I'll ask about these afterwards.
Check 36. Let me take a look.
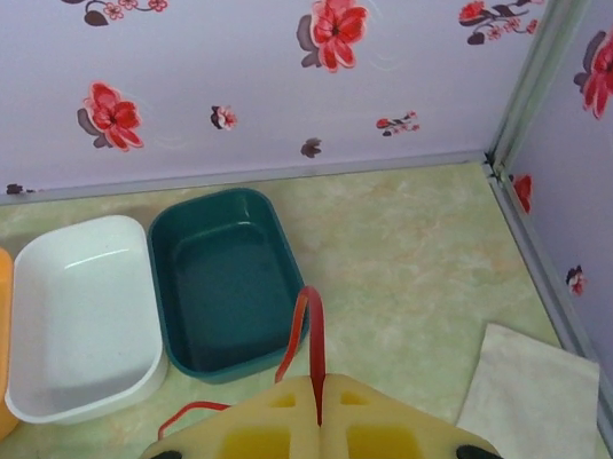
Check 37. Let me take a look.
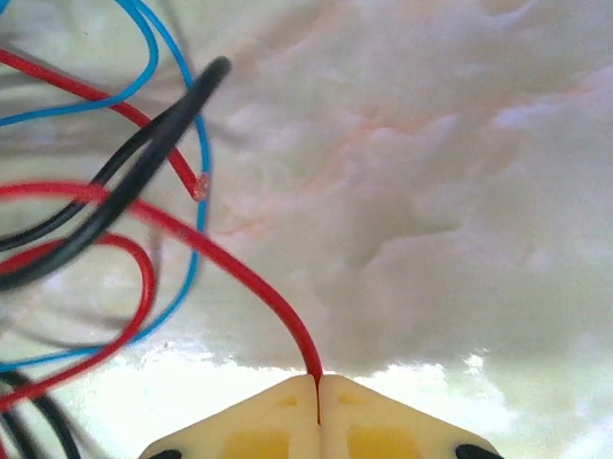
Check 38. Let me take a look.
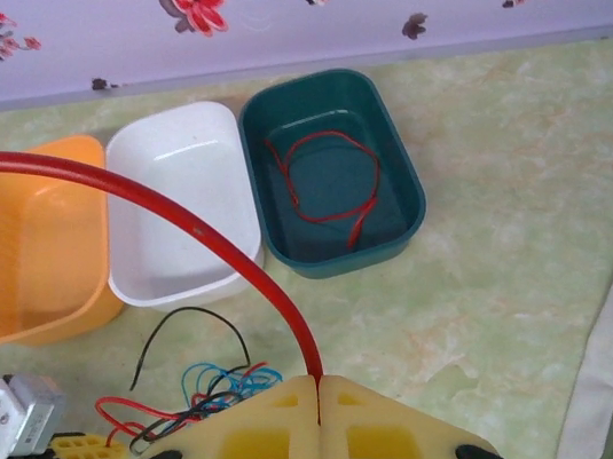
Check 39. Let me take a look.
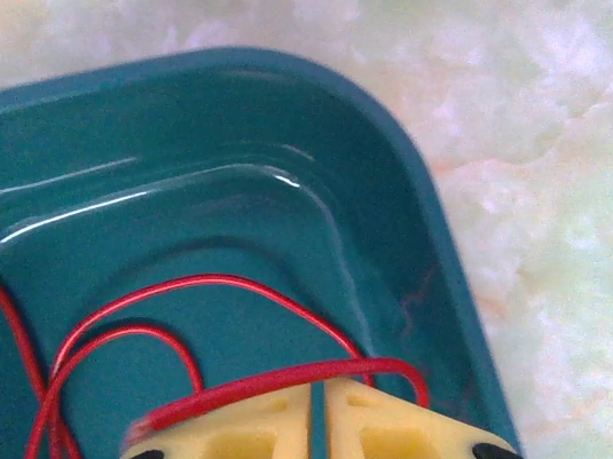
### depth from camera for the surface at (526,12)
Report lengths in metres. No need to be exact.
Around 0.19 metres.

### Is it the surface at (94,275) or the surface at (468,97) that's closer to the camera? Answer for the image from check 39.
It looks like the surface at (94,275) is nearer.

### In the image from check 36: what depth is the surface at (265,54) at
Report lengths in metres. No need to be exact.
The surface at (265,54) sits about 0.58 metres away.

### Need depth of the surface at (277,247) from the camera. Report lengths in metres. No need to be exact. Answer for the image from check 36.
It's roughly 0.59 metres from the lens.

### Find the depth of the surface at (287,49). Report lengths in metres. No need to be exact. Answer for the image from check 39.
0.18 metres from the camera.

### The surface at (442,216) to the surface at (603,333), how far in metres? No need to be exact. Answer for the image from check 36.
I get 0.25 metres.

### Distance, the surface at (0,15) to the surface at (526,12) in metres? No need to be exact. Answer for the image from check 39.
Roughly 0.22 metres in a straight line.

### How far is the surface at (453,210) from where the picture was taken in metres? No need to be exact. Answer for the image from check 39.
Roughly 0.18 metres from the viewpoint.

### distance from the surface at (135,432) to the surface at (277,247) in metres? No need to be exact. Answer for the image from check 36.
About 0.27 metres apart.

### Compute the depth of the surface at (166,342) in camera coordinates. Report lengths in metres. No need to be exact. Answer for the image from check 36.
Its depth is about 0.48 metres.

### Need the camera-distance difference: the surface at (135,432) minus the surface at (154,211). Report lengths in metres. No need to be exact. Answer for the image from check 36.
My estimate is -0.18 metres.

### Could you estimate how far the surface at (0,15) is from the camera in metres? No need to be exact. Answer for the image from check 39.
About 0.17 metres from the camera.

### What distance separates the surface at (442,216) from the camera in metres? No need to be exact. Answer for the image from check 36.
The surface at (442,216) sits about 0.65 metres away.

